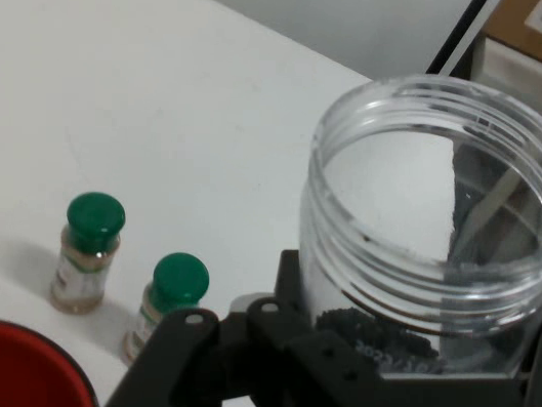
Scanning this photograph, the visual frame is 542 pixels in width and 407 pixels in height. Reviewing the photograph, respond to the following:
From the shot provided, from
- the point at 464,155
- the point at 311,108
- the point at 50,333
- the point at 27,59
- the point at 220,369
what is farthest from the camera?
the point at 311,108

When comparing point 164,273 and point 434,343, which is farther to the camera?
point 164,273

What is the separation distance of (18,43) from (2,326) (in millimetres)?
368

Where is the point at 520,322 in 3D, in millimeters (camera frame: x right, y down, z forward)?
(57, 27, 140)

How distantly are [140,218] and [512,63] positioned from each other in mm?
981

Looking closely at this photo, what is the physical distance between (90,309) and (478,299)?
38.7 cm

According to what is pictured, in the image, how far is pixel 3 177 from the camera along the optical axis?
0.531 m

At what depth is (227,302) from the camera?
20.66 inches

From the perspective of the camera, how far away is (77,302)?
1.509 ft

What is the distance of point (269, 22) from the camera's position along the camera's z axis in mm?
1212

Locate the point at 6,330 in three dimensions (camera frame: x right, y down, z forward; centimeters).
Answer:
(-15.9, 7.7, 38.3)

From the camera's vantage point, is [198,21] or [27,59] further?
[198,21]

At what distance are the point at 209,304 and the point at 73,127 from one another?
8.73 inches

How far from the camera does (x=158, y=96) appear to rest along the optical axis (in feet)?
2.192

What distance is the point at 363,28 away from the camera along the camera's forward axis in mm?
1187

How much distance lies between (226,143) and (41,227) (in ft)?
0.713

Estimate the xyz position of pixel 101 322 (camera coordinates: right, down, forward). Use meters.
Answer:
(-0.127, 0.090, 0.475)

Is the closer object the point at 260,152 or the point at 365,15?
the point at 260,152

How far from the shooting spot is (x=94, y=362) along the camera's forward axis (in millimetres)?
453

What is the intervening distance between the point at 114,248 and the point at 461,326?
1.069 ft

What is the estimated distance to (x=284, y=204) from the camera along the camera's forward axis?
0.625 m

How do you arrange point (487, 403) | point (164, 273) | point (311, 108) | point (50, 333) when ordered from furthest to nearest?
point (311, 108)
point (50, 333)
point (164, 273)
point (487, 403)

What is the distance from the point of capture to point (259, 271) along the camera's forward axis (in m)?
0.558
